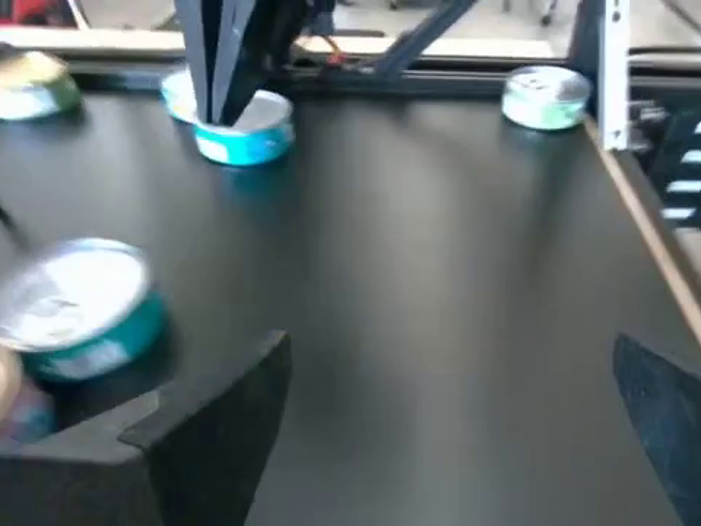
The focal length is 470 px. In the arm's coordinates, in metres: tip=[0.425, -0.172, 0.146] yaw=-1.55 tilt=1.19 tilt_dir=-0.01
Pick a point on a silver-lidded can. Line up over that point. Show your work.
Silver-lidded can: at (548, 89)
Spot straight below the gripper: below the picture
Offset right in the picture ≈ 0.131 m
Offset up in the picture ≈ 0.398 m
Picture right, in the arm's axes = (cos(yaw), sin(yaw)) = (cos(-1.55), sin(-1.55)) = (0.021, -1.000)
Picture up, in the arm's axes = (-sin(yaw), cos(yaw)) = (1.000, 0.021)
Move = offset right * picture right + offset up * picture up = 0.131 * (0.021, -1.000) + 0.398 * (1.000, 0.021) = (0.401, -0.123) m
New position = tip + move = (0.425, -0.172) + (0.401, -0.123) = (0.826, -0.295) m
Length of the move = sqrt(0.401^2 + (-0.123)^2) = 0.419 m
Already lined up (within 0.02 m)? 0.419 >= 0.02, so no
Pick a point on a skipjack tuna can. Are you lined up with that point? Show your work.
Skipjack tuna can: at (75, 311)
Spot straight below the gripper: below the picture
Offset right in the picture ≈ -0.184 m
Offset up in the picture ≈ 0.104 m
Picture right, in the arm's axes = (cos(yaw), sin(yaw)) = (cos(-1.55), sin(-1.55)) = (0.021, -1.000)
Picture up, in the arm's axes = (-sin(yaw), cos(yaw)) = (1.000, 0.021)
Move = offset right * picture right + offset up * picture up = -0.184 * (0.021, -1.000) + 0.104 * (1.000, 0.021) = (0.100, 0.186) m
New position = tip + move = (0.425, -0.172) + (0.100, 0.186) = (0.525, 0.014) m
Length of the move = sqrt(0.100^2 + 0.186^2) = 0.211 m
Lined up (within 0.02 m)? 0.211 >= 0.02, so no
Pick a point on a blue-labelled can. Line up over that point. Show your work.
Blue-labelled can: at (250, 143)
Spot straight below the gripper: below the picture
Offset right in the picture ≈ -0.141 m
Offset up in the picture ≈ 0.303 m
Picture right, in the arm's axes = (cos(yaw), sin(yaw)) = (cos(-1.55), sin(-1.55)) = (0.021, -1.000)
Picture up, in the arm's axes = (-sin(yaw), cos(yaw)) = (1.000, 0.021)
Move = offset right * picture right + offset up * picture up = -0.141 * (0.021, -1.000) + 0.303 * (1.000, 0.021) = (0.300, 0.147) m
New position = tip + move = (0.425, -0.172) + (0.300, 0.147) = (0.725, -0.025) m
Length of the move = sqrt(0.300^2 + 0.147^2) = 0.334 m
Already lined up (within 0.02 m)? 0.334 >= 0.02, so no
